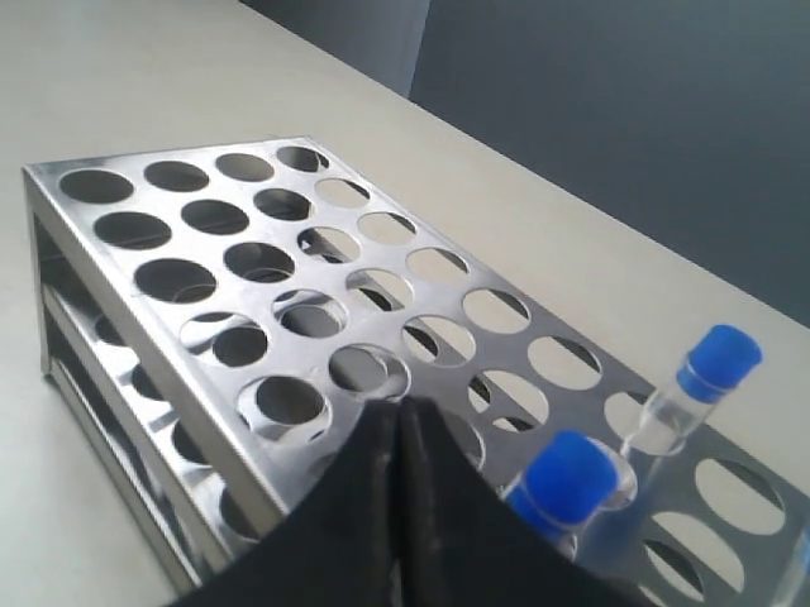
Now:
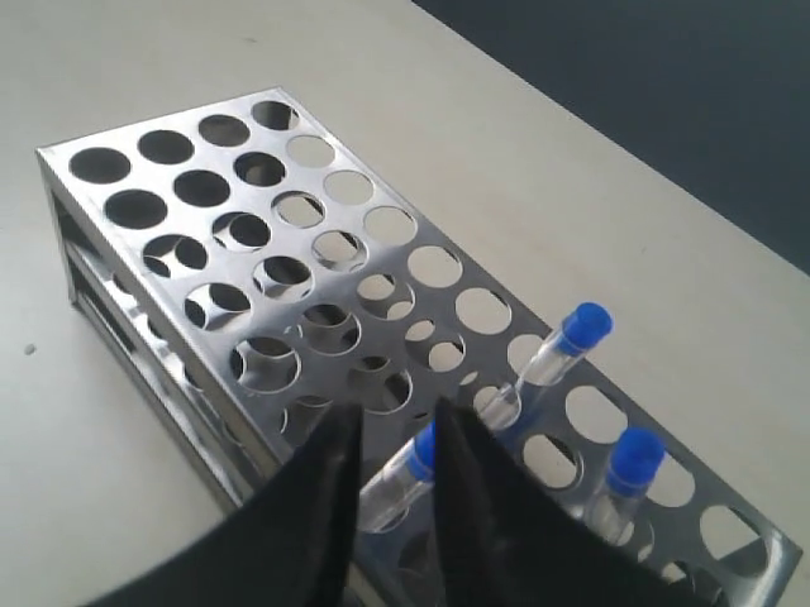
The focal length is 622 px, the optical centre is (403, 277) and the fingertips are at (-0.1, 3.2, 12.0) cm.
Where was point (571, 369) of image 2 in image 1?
[693, 434]
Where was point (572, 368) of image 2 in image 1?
[695, 433]
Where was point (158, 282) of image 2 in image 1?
[163, 319]
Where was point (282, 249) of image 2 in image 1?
[310, 283]
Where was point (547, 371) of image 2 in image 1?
[659, 435]
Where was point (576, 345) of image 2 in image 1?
[712, 384]
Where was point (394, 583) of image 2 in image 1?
out of view
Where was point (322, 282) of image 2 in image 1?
[359, 320]
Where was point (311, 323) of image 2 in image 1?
[344, 373]
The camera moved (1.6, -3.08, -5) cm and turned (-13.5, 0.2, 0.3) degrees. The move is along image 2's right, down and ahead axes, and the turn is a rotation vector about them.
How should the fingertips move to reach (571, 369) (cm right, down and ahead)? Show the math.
In image 1: (693, 434)
Lens distortion: small
With the camera's turn undone = (693, 434) rotated by (13.5, -0.2, -0.3) degrees = (682, 283)
Shift in x = 682 - 571 = 111 px
Pixels from centre = 682 - 403 = 279 px
Depth = (focal length · move right - pixels from centre · move ahead) / shift = (622 · 1.6 - 279 · (-5)) / 111 = (995.2 - (-1395)) / 111 = 2390.2 / 111 = 21.5 cm
Right of the camera = (x - centre x) · depth / focal length = (571 - 403) · 21.5 / 622 = 5.8 cm
Down from the camera = (y - centre y) · depth / focal length = (369 - 277) · 21.5 / 622 = 3.2 cm
From the fingertips = (right, down, depth) - fingertips = (5.8, 3.2, 21.5) - (-0.1, 3.2, 12.0) = (5.9, 0.0, 9.5) cm
Between the fingers? no
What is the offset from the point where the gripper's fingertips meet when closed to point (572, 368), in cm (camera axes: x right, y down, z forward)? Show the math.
In image 1: (695, 433)
Lens distortion: small
With the camera's turn undone = (695, 433) rotated by (13.5, -0.2, -0.3) degrees = (684, 282)
Shift in x = 684 - 572 = 112 px
Pixels from centre = 684 - 403 = 281 px
Depth = (focal length · move right - pixels from centre · move ahead) / shift = (622 · 1.6 - 281 · (-5)) / 112 = (995.2 - (-1405)) / 112 = 2400.2 / 112 = 21.4 cm
Right of the camera = (x - centre x) · depth / focal length = (572 - 403) · 21.4 / 622 = 5.8 cm
Down from the camera = (y - centre y) · depth / focal length = (368 - 277) · 21.4 / 622 = 3.1 cm
From the fingertips = (right, down, depth) - fingertips = (5.8, 3.1, 21.4) - (-0.1, 3.2, 12.0) = (5.9, -0.1, 9.4) cm
Between the fingers? no
